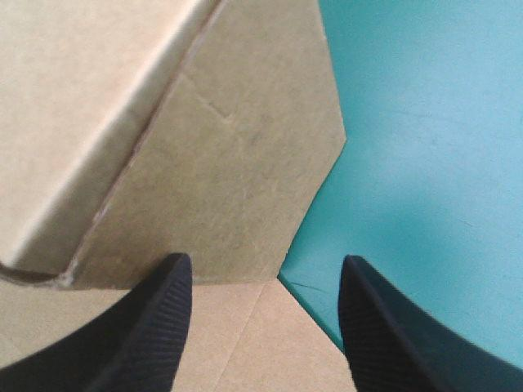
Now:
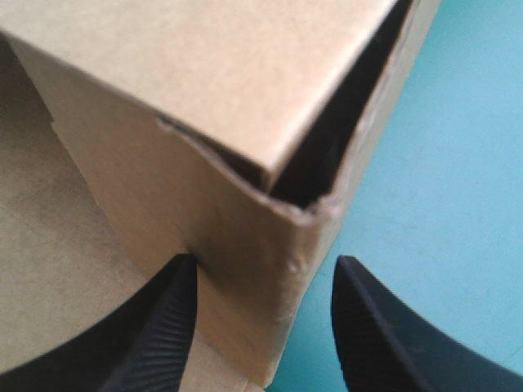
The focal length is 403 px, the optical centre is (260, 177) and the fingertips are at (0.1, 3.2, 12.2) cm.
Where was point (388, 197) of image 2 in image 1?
[412, 83]
